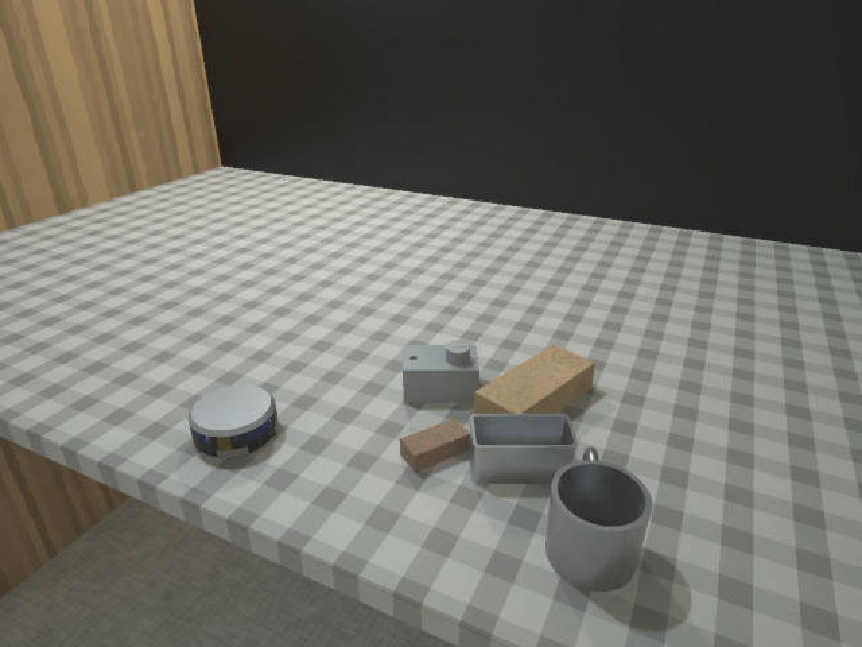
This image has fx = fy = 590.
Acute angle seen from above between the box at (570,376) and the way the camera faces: 46°
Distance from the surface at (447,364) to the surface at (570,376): 134 millimetres
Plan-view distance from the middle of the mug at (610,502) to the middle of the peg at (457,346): 250 millimetres
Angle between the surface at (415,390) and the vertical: 0°
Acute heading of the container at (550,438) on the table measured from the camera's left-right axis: 0°
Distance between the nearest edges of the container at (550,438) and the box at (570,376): 8 millimetres
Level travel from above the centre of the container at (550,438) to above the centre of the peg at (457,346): 138 millimetres
